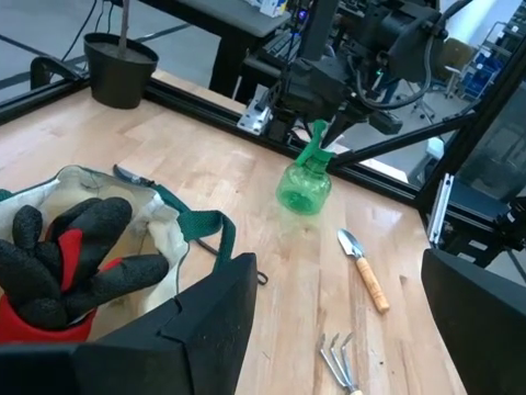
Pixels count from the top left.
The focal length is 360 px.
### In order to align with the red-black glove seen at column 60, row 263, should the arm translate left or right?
left

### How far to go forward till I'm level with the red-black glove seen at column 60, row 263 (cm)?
10

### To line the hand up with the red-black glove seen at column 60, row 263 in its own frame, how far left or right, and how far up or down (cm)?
17 left, 6 down

